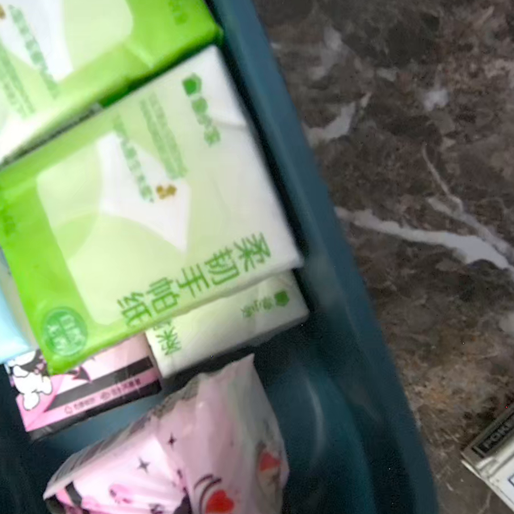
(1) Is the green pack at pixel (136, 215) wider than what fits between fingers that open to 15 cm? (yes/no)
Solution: no
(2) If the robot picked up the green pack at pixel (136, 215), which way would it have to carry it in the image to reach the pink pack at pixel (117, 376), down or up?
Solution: down
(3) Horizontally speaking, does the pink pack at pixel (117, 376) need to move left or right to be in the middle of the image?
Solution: right
